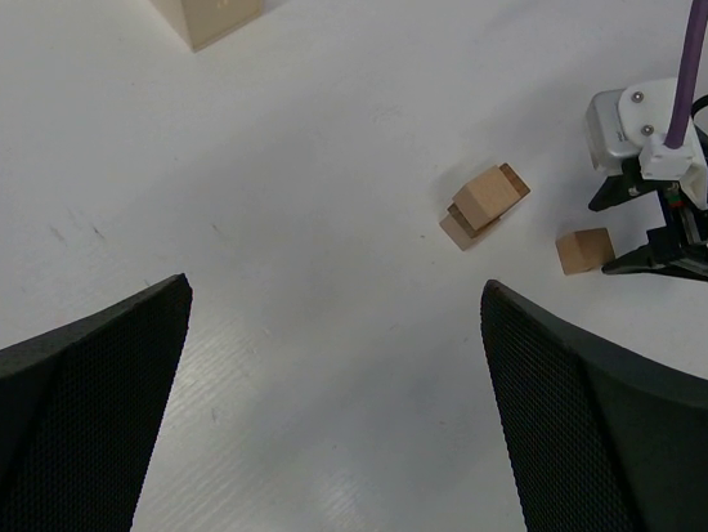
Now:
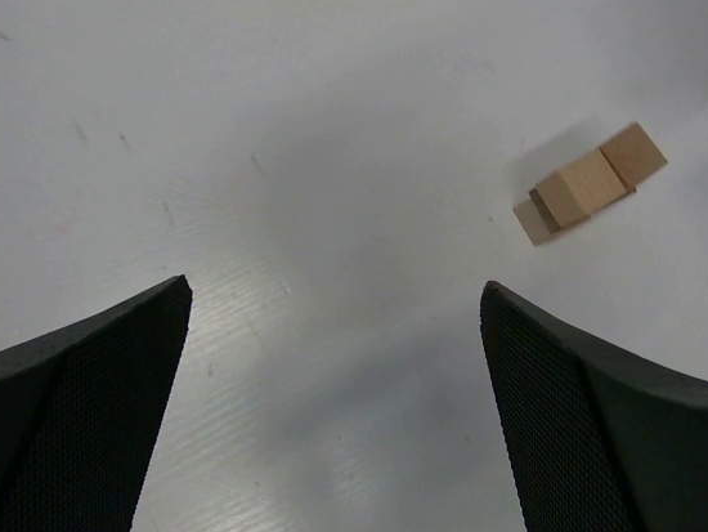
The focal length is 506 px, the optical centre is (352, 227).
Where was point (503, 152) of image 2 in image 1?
[422, 179]
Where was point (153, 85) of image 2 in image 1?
[114, 180]
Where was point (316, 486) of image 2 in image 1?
[324, 493]
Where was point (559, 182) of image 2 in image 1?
[469, 196]
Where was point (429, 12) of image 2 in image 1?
[337, 74]
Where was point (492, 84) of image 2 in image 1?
[401, 124]
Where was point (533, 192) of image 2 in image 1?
[452, 207]
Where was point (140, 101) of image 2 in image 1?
[106, 196]
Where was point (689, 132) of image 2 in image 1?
[566, 132]
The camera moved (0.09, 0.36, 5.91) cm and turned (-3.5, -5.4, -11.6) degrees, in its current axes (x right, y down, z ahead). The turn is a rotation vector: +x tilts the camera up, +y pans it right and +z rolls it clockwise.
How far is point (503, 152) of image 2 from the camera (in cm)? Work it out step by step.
Same point in image 1: (422, 179)
Lens distortion: small
Corrected for the turn = (422, 179) rotated by (3.5, 5.4, 11.6) degrees = (483, 167)
Disparity in x = 483 - 503 = -20 px
Pixels from centre = 483 - 352 = 131 px
Depth = (focal length * move right - pixels from centre * move ahead) / disparity = (506 * 0.09 - 131 * 5.91) / (-20) = (45.54 - 774.21) / (-20) = -728.67 / (-20) = 36.4 cm
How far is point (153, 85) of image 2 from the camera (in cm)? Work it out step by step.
Same point in image 1: (114, 180)
Lens distortion: small
Corrected for the turn = (114, 180) rotated by (3.5, 5.4, 11.6) degrees = (184, 110)
Disparity in x = 184 - 153 = 31 px
Pixels from centre = 184 - 352 = -168 px
Depth = (focal length * move right - pixels from centre * move ahead) / disparity = (506 * 0.09 - (-168) * 5.91) / 31 = (45.54 - (-992.88)) / 31 = 1038.42 / 31 = 33.5 cm
